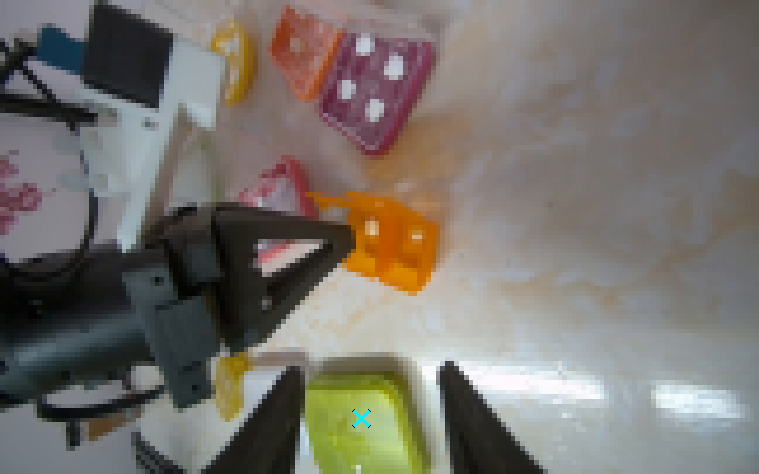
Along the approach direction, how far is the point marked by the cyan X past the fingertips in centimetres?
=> Around 4.9 centimeters
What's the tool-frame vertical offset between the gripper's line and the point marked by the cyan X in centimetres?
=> Down by 10.4 centimeters
